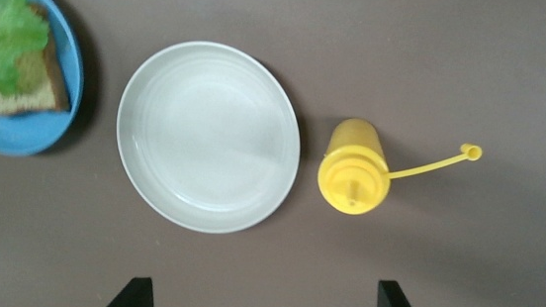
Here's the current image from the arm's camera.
**If the yellow bottle seen at x=353, y=177 rolls and bumps the green lettuce leaf, does the green lettuce leaf get pushed right or left as the camera sees it?**
left

**Looking through the camera, which side of the yellow bottle seen at x=353, y=177 does the green lettuce leaf not sit on, right or left?**
right

**Assuming identical actual sizes, which would cover fewer pixels: the yellow bottle seen at x=353, y=177 or the green lettuce leaf?**
the green lettuce leaf

**Dragging both straight at the camera, does the yellow bottle seen at x=353, y=177 reach it after the green lettuce leaf?**
no

**Should a planner that only sees the right half of the picture be able to grasp the blue plate seen at x=28, y=133?**
no

**To put the blue plate seen at x=28, y=133 at the image centre by turning the camera, should the camera turn right or left?**
left

